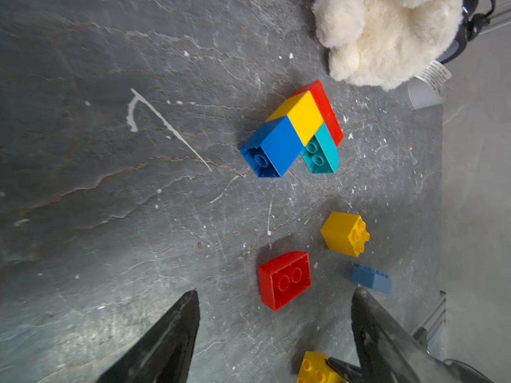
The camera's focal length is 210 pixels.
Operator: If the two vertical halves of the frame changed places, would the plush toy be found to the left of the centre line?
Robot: yes
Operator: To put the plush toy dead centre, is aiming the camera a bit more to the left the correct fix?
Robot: no
